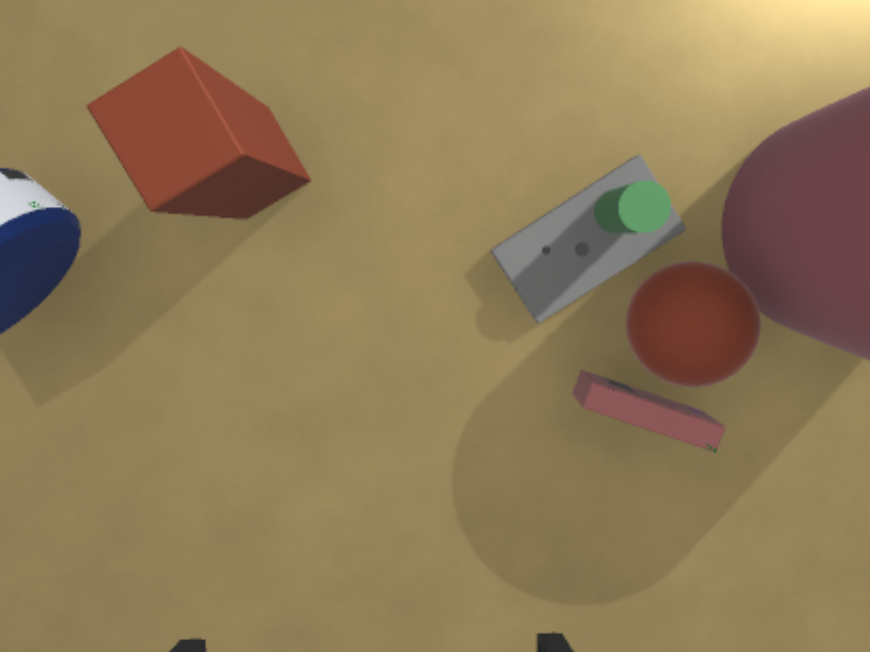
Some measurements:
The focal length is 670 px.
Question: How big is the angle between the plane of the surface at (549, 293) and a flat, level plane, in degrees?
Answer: Around 0°.

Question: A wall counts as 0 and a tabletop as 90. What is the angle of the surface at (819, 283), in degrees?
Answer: Around 2°.

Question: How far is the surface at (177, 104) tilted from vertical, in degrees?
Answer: Around 90°.

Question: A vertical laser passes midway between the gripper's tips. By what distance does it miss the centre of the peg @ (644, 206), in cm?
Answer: Around 11.6 cm.

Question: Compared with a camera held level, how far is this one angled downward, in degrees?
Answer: Around 82°.

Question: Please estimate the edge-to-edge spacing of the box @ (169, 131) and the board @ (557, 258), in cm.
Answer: Around 9.5 cm.

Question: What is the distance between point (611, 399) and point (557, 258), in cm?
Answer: Around 7.0 cm.

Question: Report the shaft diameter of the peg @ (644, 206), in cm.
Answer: Around 2.1 cm.

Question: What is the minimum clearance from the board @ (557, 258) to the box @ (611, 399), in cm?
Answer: Around 3.4 cm.

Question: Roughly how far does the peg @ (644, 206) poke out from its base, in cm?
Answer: Around 4.7 cm.

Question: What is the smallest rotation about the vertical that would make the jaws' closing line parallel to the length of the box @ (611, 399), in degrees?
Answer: Around 19°.

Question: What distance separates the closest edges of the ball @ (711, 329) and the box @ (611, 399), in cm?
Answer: Around 1.1 cm.

